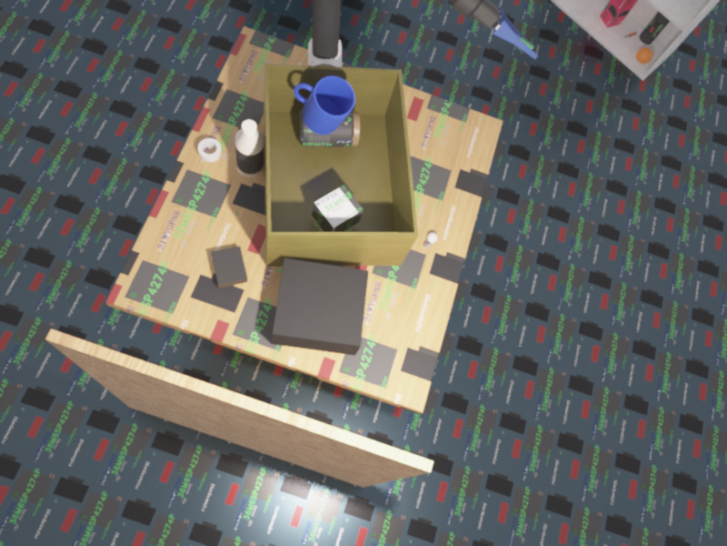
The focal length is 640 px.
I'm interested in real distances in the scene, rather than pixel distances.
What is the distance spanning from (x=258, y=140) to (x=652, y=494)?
5.312ft

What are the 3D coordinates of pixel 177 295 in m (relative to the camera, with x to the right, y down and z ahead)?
(-0.390, 0.047, 1.342)

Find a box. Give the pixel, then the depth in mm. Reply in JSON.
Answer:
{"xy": [336, 212], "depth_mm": 1361}

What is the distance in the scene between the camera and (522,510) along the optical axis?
1918 mm

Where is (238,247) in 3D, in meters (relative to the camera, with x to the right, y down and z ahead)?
(-0.268, -0.054, 1.374)

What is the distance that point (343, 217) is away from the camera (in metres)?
1.36

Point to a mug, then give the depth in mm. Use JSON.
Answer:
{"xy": [330, 100], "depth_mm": 1442}

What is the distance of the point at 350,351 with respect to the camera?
52.30 inches

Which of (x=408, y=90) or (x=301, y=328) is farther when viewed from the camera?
(x=408, y=90)

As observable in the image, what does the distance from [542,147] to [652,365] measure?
0.87m

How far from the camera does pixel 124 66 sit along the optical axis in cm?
223.2

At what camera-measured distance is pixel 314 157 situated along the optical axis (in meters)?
1.50

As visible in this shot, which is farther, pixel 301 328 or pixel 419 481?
pixel 419 481

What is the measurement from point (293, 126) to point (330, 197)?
0.854 ft

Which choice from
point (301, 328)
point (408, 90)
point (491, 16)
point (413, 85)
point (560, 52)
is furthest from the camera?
point (560, 52)

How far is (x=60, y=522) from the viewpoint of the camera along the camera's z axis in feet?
5.64

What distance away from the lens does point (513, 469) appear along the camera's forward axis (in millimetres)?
1957

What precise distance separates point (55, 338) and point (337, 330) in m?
0.51

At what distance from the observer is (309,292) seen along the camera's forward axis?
1301mm
